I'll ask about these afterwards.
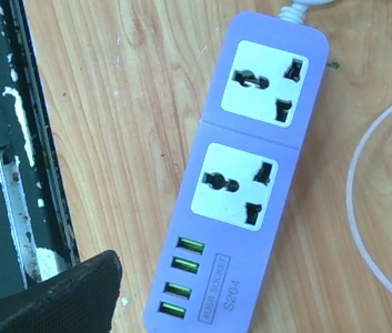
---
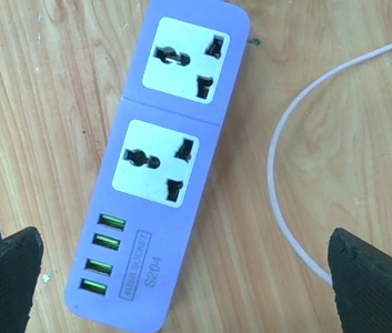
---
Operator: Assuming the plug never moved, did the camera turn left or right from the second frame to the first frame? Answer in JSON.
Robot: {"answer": "left"}
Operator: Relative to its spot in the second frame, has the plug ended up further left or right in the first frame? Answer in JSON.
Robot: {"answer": "right"}
